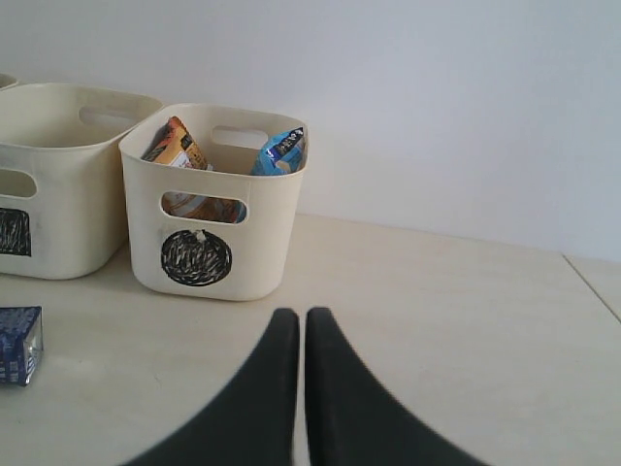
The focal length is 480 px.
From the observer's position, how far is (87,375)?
37.7 centimetres

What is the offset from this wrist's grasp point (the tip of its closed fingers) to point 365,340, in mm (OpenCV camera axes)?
(55, 90, 340)

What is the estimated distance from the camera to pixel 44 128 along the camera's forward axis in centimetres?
62.5

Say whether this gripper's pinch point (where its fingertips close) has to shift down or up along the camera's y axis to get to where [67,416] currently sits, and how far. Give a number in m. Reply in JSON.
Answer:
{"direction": "down", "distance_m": 0.112}

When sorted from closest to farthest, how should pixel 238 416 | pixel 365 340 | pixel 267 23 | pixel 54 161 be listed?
pixel 238 416, pixel 54 161, pixel 365 340, pixel 267 23

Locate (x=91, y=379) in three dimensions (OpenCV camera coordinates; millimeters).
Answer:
(-168, 129, 375)

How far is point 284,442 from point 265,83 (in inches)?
23.72

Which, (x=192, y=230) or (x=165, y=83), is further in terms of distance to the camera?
(x=165, y=83)

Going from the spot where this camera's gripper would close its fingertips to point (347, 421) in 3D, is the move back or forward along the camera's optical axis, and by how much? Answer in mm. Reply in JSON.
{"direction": "back", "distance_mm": 50}

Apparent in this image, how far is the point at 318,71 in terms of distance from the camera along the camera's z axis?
0.618 meters

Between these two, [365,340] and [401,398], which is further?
[365,340]

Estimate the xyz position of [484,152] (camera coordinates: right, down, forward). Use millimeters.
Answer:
(237, -81, 647)

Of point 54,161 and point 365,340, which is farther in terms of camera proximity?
point 365,340

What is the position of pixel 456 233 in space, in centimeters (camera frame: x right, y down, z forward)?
(21.7, 3.0, 70.3)

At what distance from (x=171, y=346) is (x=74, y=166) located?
0.181 meters

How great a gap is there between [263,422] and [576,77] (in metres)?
0.655

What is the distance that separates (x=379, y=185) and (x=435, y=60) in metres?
0.180

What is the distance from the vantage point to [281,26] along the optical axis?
1.961 ft

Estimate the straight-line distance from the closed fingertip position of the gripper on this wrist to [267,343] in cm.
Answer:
2.7

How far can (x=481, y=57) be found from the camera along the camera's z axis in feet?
1.951

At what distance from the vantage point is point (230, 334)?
17.41 inches

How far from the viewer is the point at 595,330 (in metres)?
0.529

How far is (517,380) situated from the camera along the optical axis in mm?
438

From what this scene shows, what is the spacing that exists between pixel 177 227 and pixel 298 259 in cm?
18.4

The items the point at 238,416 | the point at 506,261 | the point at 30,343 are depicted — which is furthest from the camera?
the point at 506,261

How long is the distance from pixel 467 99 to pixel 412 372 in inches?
14.26

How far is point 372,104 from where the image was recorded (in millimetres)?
631
